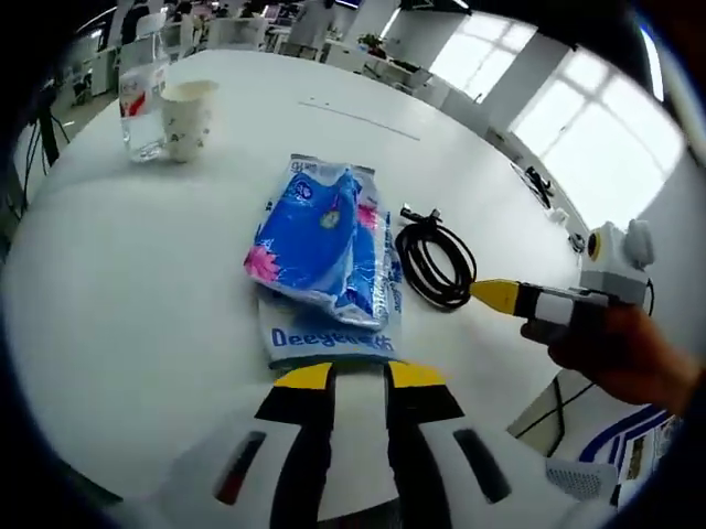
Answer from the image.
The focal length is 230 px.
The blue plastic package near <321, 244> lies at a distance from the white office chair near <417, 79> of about 332 centimetres.
